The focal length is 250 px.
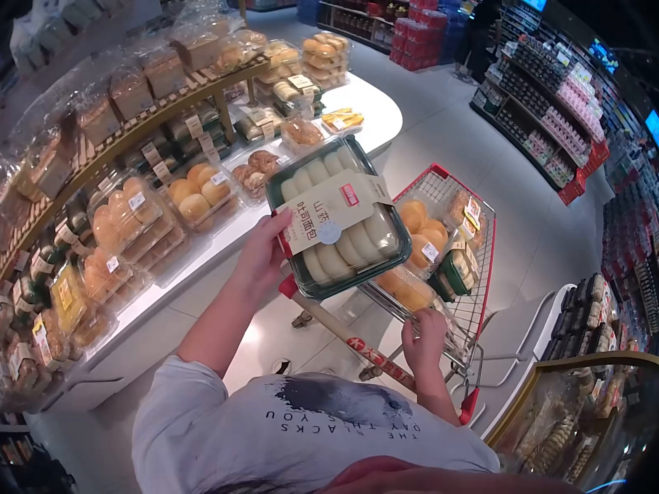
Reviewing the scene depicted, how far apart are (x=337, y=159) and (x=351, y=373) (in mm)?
1225

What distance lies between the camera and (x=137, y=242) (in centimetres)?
55.5

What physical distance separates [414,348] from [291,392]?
0.214m

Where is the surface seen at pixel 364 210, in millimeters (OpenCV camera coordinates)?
(41, -42, 291)

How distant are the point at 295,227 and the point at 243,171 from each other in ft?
2.048

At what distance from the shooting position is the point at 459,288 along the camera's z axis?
745 mm

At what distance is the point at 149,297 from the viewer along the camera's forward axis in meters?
0.684

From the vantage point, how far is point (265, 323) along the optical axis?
1286mm

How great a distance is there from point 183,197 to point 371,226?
0.657 metres

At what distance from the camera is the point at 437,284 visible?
2.672 ft

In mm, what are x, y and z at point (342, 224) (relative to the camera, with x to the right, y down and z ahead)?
(15, -27, 297)

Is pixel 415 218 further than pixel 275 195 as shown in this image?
Yes

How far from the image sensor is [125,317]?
2.099ft

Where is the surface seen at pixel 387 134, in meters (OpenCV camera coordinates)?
(0.270, -0.510, 1.051)

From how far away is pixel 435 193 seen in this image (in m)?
1.074

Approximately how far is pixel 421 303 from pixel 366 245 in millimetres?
360

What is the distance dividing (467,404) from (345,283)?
0.418 m

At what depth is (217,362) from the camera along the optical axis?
318 millimetres

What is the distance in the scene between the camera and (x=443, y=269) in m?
0.757
